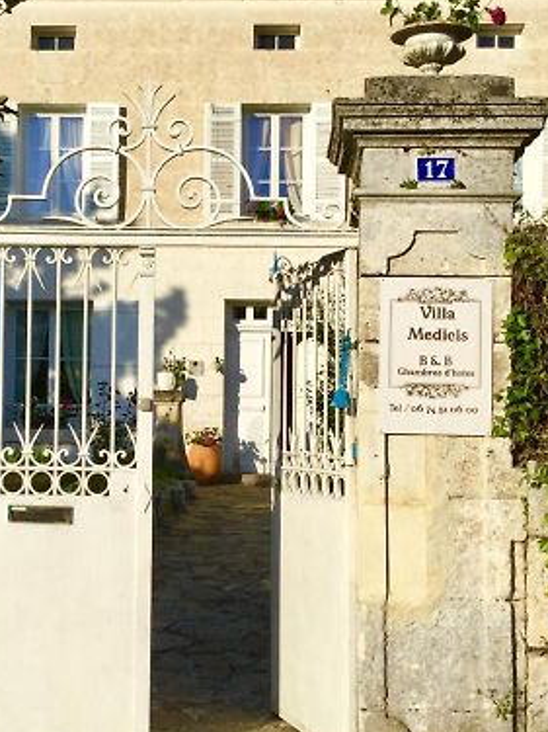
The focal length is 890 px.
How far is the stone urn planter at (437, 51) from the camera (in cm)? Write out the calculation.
Edges: (390, 35), (473, 35)
Physical size ≈ 37.3 cm
Apparent size = 473 − 390 = 83 px
Distance = focal length × physical size / apparent size = 890 × 37.3 / 83 = 400.0 cm
